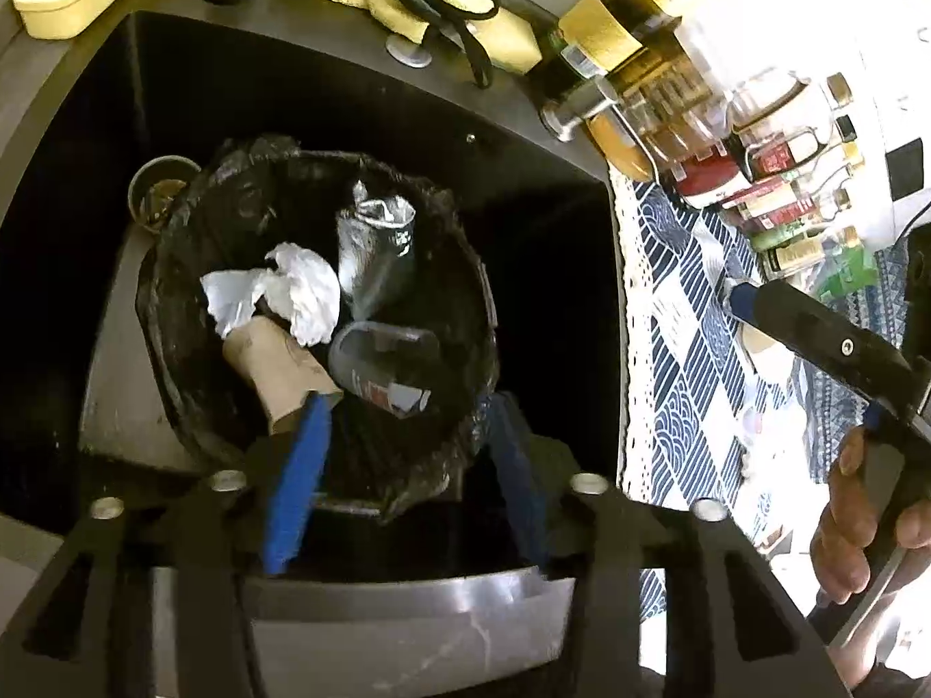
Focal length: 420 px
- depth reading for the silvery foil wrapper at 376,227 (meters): 0.29
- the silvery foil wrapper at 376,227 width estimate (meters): 0.06
